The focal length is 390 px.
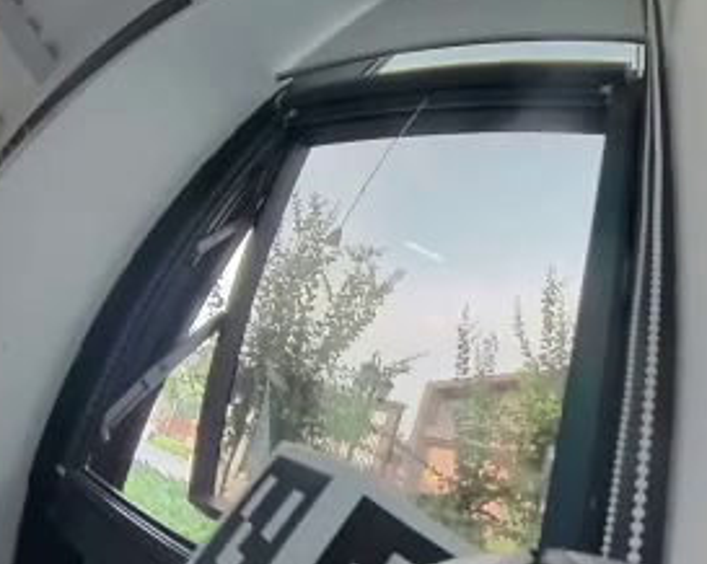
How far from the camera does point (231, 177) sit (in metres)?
0.791

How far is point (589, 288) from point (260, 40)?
0.848 metres

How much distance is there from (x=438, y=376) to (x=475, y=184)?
0.316 metres

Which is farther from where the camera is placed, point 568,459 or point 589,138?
point 589,138

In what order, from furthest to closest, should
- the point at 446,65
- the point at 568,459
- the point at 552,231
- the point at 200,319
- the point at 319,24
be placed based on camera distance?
the point at 319,24 > the point at 200,319 > the point at 446,65 > the point at 552,231 > the point at 568,459

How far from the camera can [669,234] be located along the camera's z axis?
0.257 meters

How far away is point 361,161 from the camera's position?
0.788 meters

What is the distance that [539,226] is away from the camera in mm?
528

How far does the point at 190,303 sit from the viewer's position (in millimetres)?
765

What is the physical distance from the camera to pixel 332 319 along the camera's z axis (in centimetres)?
65.7

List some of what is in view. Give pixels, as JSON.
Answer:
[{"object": "chain", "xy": [628, 417]}]

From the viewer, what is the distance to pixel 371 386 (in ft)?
1.861

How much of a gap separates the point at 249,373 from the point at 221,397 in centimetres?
7.5

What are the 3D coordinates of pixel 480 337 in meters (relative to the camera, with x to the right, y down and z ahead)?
(0.164, 0.072, 0.504)

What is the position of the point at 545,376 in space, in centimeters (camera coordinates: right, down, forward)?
(22.7, 11.4, 43.0)

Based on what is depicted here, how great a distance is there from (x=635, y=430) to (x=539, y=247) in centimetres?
36.9

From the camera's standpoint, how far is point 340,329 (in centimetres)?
64.0

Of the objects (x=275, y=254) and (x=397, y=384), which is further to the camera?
(x=275, y=254)
